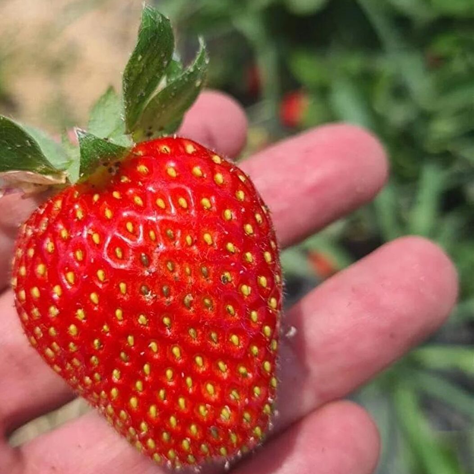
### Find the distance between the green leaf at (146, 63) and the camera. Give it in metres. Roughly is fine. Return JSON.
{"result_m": 0.18}

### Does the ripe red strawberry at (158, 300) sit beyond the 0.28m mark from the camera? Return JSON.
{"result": false}

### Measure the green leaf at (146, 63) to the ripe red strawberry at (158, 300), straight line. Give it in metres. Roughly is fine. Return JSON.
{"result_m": 0.04}

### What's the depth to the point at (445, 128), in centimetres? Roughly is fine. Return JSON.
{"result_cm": 26}

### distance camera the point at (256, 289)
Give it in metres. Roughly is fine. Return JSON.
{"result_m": 0.19}

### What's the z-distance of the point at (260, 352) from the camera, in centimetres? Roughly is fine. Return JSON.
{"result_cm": 19}

